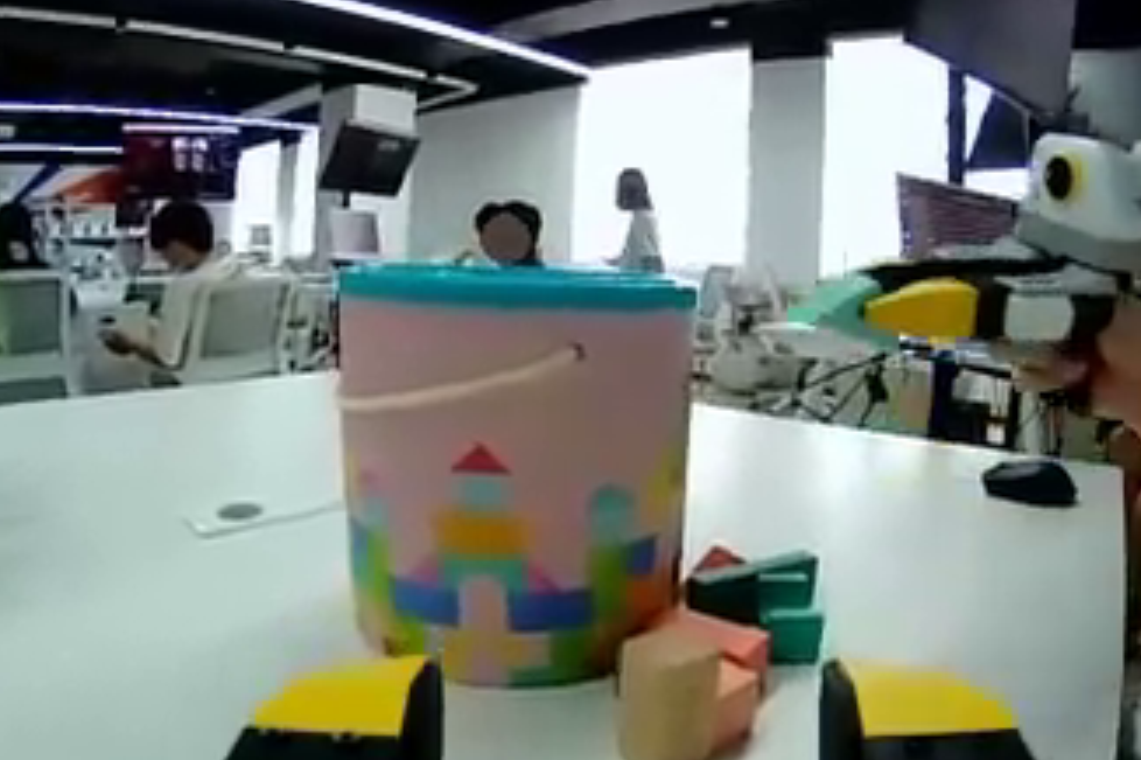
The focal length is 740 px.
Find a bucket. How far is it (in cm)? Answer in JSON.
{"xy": [512, 404], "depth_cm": 32.0}
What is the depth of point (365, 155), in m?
3.378
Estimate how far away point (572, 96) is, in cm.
583.7
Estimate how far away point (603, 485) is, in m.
0.338
